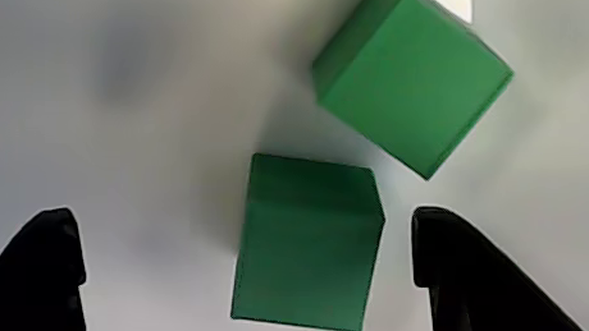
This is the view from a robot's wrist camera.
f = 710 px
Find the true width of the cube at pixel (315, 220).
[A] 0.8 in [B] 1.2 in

[A] 0.8 in

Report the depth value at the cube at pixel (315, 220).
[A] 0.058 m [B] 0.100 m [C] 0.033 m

[B] 0.100 m

